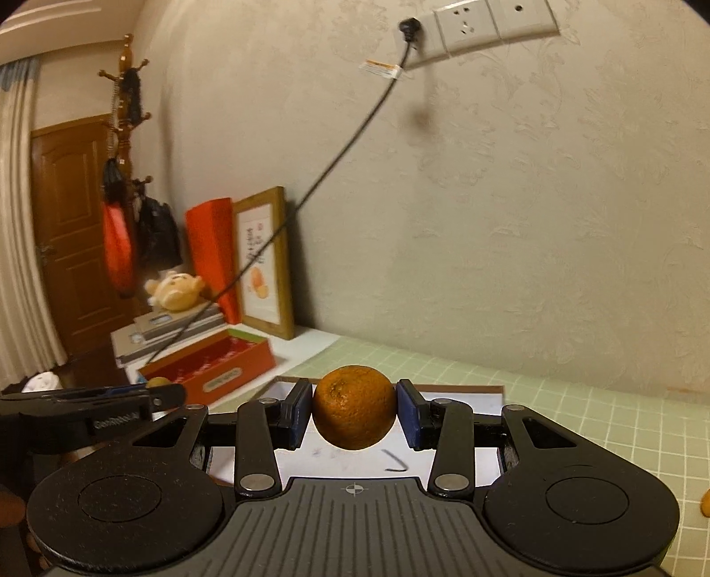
Which is at less depth: point (x=393, y=70) or point (x=337, y=286)?

point (x=393, y=70)

How far away from the viewer does point (x=251, y=305) sit?

approximately 0.83 metres

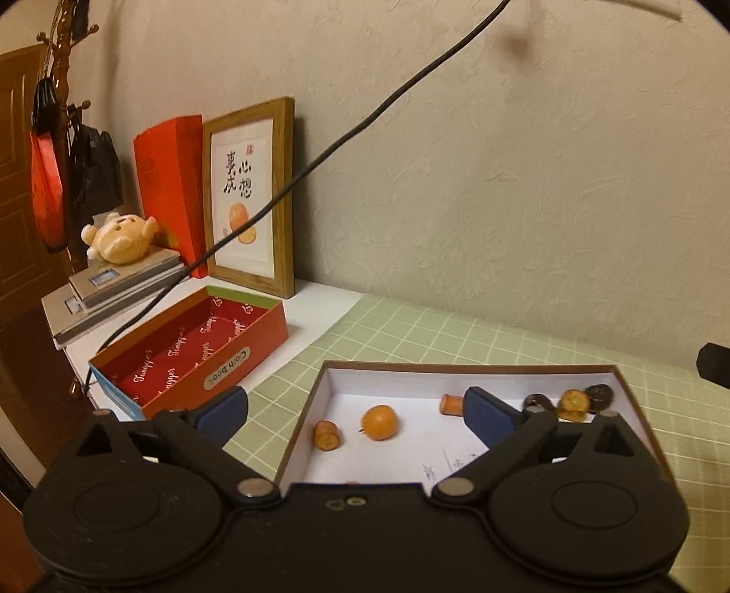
Which is at less depth: point (x=528, y=90) or point (x=372, y=85)?

point (x=528, y=90)

How far away from the viewer does point (x=411, y=273) sit?

approximately 0.52 metres

